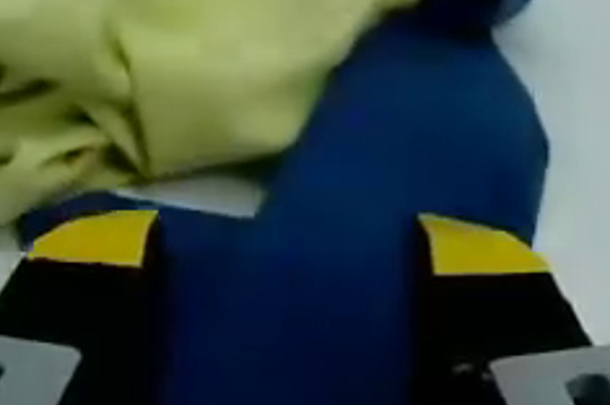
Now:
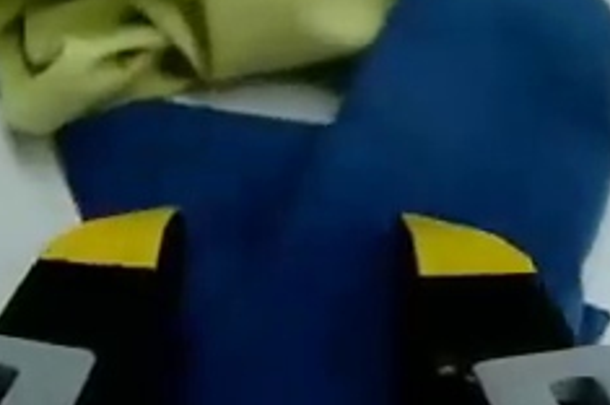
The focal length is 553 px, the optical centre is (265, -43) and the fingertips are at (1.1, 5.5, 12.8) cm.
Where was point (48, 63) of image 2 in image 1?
[7, 157]
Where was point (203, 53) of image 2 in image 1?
[142, 152]
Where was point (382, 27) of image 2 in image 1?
[306, 126]
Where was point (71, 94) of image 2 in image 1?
[27, 188]
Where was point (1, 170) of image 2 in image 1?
out of view
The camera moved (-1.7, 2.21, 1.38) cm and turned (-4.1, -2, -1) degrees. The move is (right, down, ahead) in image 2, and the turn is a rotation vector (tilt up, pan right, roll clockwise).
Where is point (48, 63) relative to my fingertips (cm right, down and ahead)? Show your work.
Match in image 1: (7, 157)
Lens distortion: too large to triangulate
Estimated depth ≈ 16.2 cm
Right of the camera ≈ -6.8 cm
Down from the camera ≈ 3.3 cm
From the fingertips = (right, down, depth) − fingertips = (-6.8, 3.3, 16.2) − (1.1, 5.5, 12.8) = (-7.9, -2.2, 3.4) cm
Would closing now pinch that exact spot? no
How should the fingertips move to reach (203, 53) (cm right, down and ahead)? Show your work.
Match in image 1: (142, 152)
Lens distortion: too large to triangulate
Estimated depth ≈ 16.5 cm
Right of the camera = (x − centre x) × depth ÷ focal length = (203 − 265) × 16.5 ÷ 553 = -1.8 cm
Down from the camera = (y − centre y) × depth ÷ focal length = (53 − (-43)) × 16.5 ÷ 553 = 2.9 cm
From the fingertips = (right, down, depth) − fingertips = (-1.8, 2.9, 16.5) − (1.1, 5.5, 12.8) = (-2.9, -2.6, 3.7) cm
Would closing now pinch that exact spot? no
